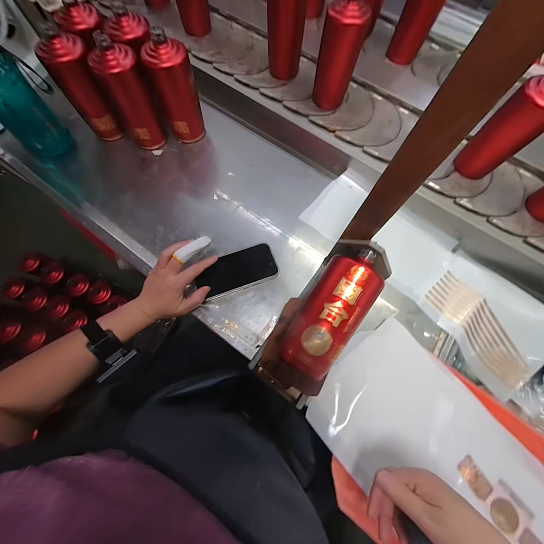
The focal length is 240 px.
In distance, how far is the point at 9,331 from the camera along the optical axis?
75.9cm

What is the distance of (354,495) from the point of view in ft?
1.13

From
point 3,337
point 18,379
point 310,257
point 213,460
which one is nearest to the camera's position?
point 213,460

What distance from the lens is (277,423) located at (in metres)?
0.46

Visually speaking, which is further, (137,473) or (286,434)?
(286,434)

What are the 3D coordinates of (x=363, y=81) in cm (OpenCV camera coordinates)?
(23.4, -49.0, 61.6)

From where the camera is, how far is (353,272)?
12.55 inches

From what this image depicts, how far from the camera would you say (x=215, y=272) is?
0.44 m

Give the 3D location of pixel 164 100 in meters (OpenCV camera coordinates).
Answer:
(-0.220, -0.353, 0.492)

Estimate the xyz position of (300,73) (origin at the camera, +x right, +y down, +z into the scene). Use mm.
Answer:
(74, -517, 622)

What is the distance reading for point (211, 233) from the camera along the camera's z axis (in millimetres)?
489

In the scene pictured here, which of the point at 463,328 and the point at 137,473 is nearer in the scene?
the point at 137,473

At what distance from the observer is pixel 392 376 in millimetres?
407

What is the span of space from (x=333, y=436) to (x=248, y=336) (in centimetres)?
20.4

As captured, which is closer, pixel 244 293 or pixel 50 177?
pixel 244 293

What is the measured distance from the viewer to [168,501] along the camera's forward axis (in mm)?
177

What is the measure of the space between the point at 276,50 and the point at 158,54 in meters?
0.28

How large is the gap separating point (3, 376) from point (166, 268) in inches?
9.39

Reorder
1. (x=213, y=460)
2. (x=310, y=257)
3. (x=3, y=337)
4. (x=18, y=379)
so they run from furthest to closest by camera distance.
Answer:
(x=3, y=337)
(x=310, y=257)
(x=18, y=379)
(x=213, y=460)

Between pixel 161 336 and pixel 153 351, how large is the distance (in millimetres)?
61

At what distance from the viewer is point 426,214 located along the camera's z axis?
52.6cm

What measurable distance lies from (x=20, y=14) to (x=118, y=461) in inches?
38.14

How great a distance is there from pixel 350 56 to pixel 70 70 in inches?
21.31
